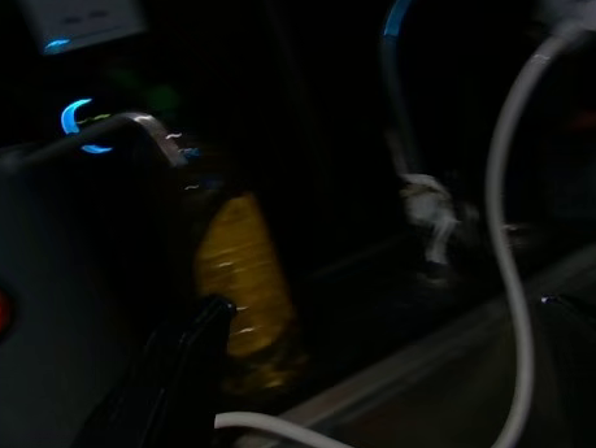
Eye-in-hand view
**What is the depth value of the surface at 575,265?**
~20.4 inches

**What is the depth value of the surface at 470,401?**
~18.2 inches

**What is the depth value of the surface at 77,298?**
~13.6 inches

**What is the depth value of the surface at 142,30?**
~17.9 inches

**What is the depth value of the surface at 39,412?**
~13.1 inches

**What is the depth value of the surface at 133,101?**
~16.1 inches

